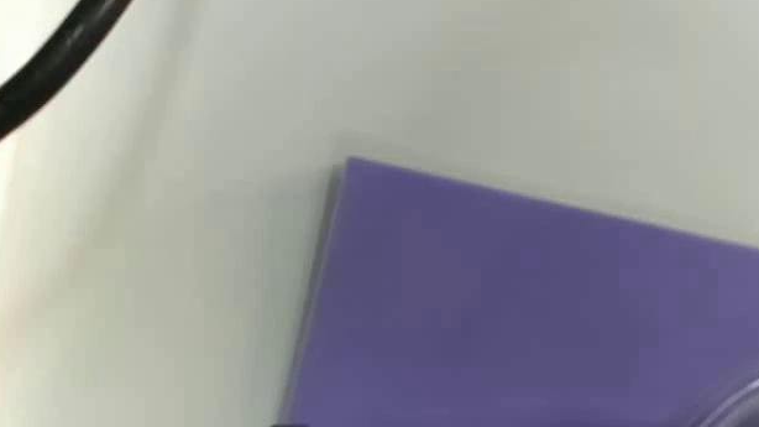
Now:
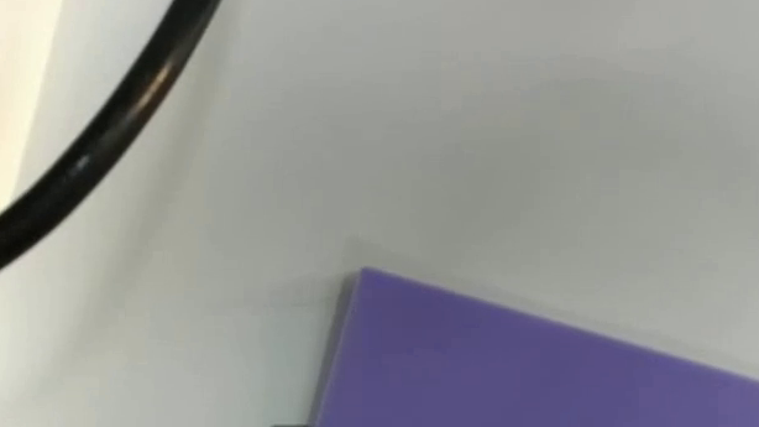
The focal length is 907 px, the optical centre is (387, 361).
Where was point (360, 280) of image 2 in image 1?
[347, 168]
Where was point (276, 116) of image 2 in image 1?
[262, 19]
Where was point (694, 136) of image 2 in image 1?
[656, 10]
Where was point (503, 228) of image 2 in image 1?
[480, 110]
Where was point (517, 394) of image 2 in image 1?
[500, 267]
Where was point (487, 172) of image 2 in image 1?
[463, 58]
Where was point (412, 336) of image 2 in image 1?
[399, 218]
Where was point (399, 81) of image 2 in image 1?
out of view
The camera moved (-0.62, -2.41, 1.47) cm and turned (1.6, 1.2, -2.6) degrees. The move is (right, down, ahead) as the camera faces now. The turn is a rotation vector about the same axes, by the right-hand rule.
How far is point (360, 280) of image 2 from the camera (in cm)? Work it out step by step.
Same point in image 1: (347, 168)
Lens distortion: small
Without the rotation = (347, 168) rotated by (-1.6, -1.2, 2.6) degrees = (336, 192)
Parallax in y = 192 − 280 = -88 px
Pixels from centre = 192 − 361 = -169 px
Depth = (focal length × move down − pixels from centre × move ahead) / parallax = (907 × (-2.41) − (-169) × 1.47) / (-88) = (-2185.87 − (-248.43)) / (-88) = -1937.44 / (-88) = 22.0 cm
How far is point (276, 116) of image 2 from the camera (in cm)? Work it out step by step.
Same point in image 1: (262, 19)
Lens distortion: small
Without the rotation = (262, 19) rotated by (-1.6, -1.2, 2.6) degrees = (259, 41)
Parallax in y = 41 − 116 = -75 px
Pixels from centre = 41 − 361 = -320 px
Depth = (focal length × move down − pixels from centre × move ahead) / parallax = (907 × (-2.41) − (-320) × 1.47) / (-75) = (-2185.87 − (-470.4)) / (-75) = -1715.47 / (-75) = 22.9 cm
